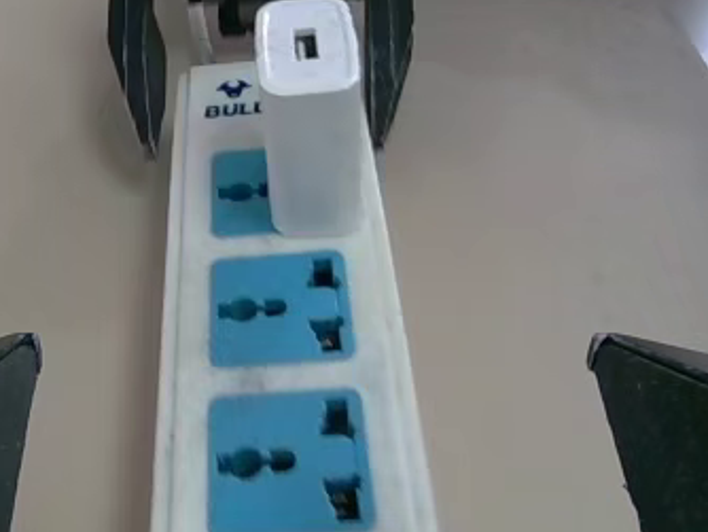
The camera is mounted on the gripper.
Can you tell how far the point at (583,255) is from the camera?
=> Approximately 10.2 inches.
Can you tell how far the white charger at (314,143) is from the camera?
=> Approximately 7.7 inches.
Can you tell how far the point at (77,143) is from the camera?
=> Approximately 11.5 inches.
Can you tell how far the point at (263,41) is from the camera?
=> Approximately 7.8 inches.
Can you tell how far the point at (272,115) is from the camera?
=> Approximately 7.5 inches.
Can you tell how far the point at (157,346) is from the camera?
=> Approximately 9.3 inches.
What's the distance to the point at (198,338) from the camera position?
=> Approximately 7.7 inches.
